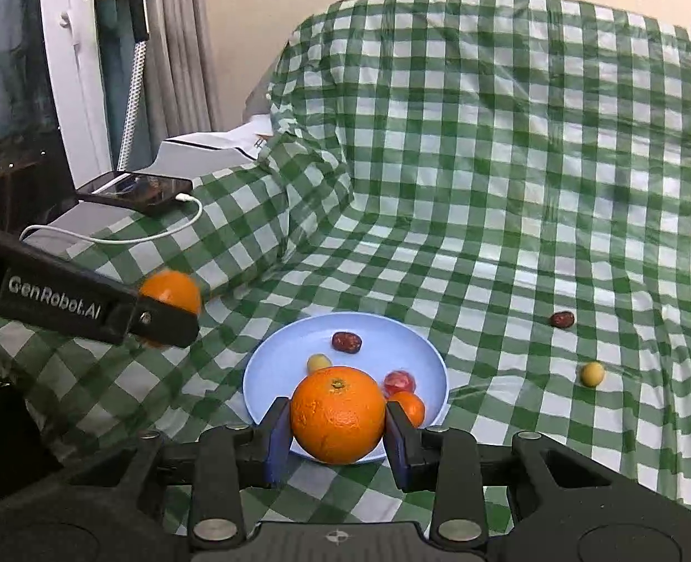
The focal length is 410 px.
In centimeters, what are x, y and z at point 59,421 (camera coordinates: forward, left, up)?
(28.3, 25.0, -11.8)

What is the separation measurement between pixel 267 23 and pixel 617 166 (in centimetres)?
85.8

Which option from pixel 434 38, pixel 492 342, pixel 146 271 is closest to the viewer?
pixel 146 271

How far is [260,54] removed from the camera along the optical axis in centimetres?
95.4

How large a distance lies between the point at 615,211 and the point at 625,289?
138 mm

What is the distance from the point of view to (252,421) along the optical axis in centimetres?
35.8

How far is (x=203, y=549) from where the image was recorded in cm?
5.0

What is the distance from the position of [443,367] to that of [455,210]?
0.338m

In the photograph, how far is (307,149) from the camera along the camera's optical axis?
0.596 metres

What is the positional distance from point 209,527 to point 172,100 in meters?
1.066

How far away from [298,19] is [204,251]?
71.8 cm

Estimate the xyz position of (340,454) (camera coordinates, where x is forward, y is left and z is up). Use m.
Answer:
(0.122, 0.002, -0.054)

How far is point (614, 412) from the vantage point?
0.344 m

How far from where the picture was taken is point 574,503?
56 millimetres

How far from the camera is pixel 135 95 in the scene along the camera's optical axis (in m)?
0.717

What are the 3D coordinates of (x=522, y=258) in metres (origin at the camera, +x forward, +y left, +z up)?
(0.592, -0.269, 0.038)

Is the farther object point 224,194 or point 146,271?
point 224,194

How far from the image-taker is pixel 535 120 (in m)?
0.583

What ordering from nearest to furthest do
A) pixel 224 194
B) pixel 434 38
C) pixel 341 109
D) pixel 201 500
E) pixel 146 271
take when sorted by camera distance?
pixel 201 500, pixel 146 271, pixel 224 194, pixel 434 38, pixel 341 109

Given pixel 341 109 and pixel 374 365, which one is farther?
pixel 341 109

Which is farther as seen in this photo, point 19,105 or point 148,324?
point 19,105

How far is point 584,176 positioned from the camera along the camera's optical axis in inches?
22.40

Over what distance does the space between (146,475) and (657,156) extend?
738mm
